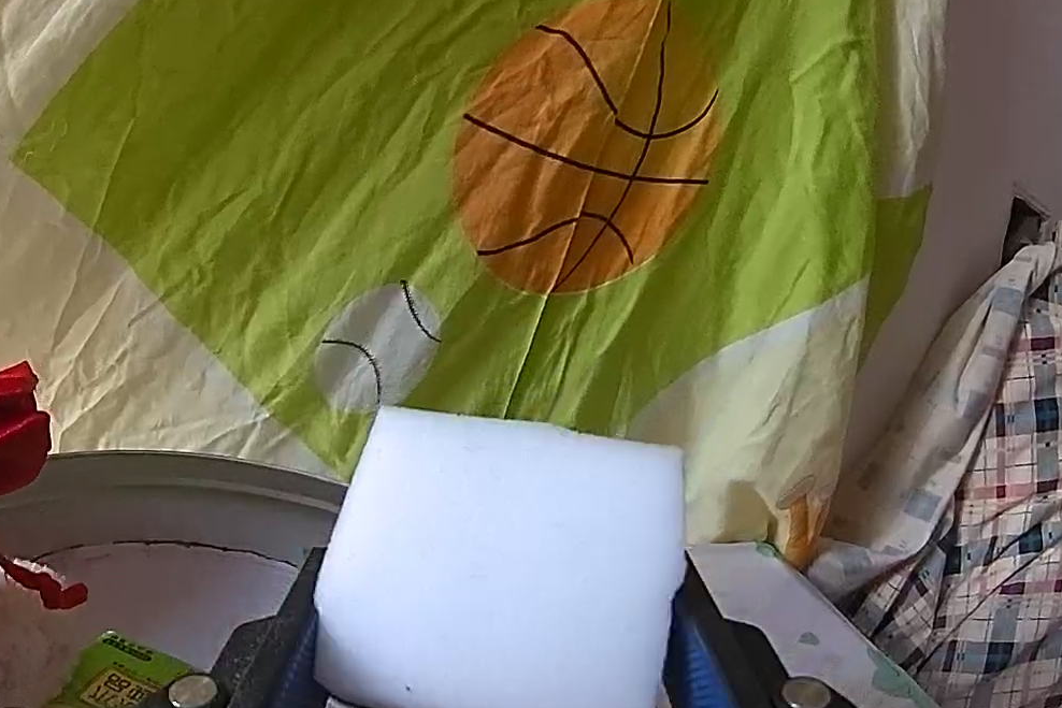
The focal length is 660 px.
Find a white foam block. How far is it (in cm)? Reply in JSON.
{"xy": [501, 572], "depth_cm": 9.9}
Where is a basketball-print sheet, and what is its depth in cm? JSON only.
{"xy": [274, 47], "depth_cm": 26.4}
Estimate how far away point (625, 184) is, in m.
0.318
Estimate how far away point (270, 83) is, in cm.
27.2
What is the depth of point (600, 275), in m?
0.334
